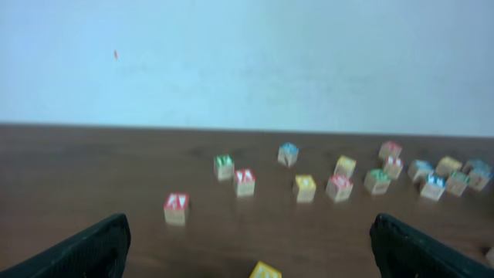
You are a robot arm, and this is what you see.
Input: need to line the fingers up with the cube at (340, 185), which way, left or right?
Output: I'm going with right.
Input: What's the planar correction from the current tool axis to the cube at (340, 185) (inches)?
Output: The alignment correction needed for the cube at (340, 185) in the gripper's own frame is 6.1 in to the right and 7.2 in down.
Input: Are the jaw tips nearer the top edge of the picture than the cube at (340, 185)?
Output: No.
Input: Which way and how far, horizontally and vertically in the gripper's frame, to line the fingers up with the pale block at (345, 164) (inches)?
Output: You'd move 7.2 in to the right and 7.1 in down.
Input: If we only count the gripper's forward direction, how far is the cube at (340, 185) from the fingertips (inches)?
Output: 10.8 in more.
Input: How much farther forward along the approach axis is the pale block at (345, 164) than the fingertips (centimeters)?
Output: Approximately 33.6 cm.
